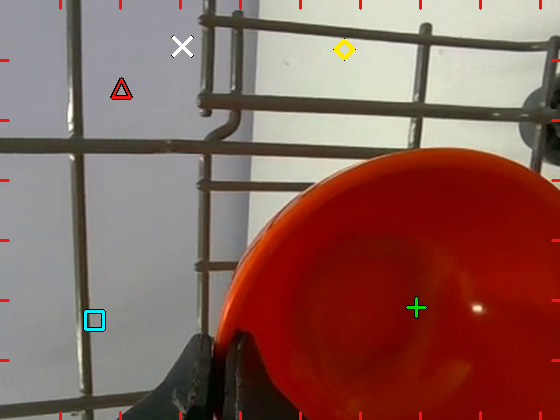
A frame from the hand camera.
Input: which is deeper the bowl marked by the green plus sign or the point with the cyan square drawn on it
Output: point with the cyan square drawn on it
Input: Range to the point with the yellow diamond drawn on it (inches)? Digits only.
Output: 19.6
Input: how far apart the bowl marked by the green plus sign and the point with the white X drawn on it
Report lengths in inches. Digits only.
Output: 25.3
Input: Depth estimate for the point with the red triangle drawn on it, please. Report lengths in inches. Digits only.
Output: 29.5
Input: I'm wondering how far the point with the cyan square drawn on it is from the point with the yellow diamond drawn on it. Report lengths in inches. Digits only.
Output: 20.7
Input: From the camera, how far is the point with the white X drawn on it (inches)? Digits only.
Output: 29.9
